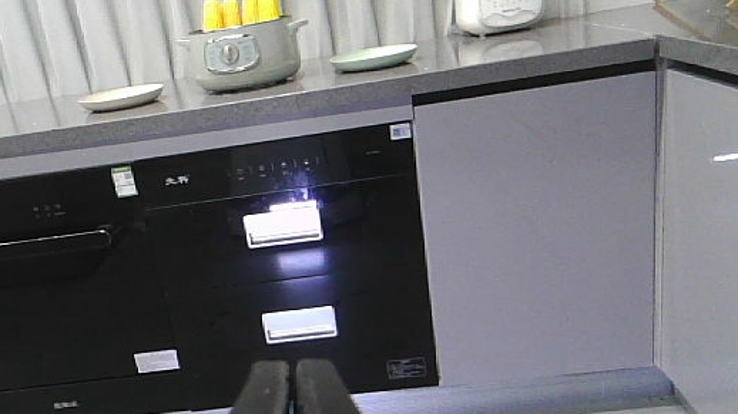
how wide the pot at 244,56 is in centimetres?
12cm
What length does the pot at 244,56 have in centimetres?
23cm
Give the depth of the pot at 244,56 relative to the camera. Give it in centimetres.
148cm
